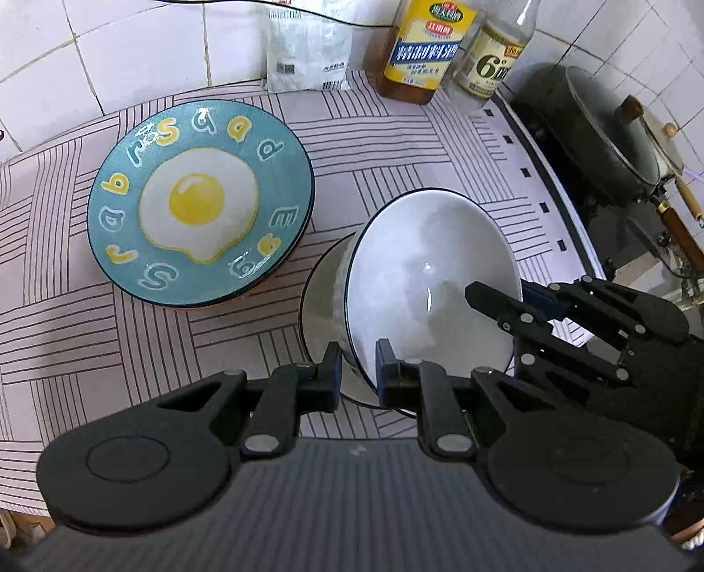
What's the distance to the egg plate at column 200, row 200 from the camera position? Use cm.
26.1 centimeters
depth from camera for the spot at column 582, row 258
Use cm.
38.4 centimeters
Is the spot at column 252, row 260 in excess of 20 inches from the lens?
no
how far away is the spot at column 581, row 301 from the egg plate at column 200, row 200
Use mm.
300 millimeters
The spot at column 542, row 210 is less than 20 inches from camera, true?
yes
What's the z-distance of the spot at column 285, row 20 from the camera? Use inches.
10.3 inches
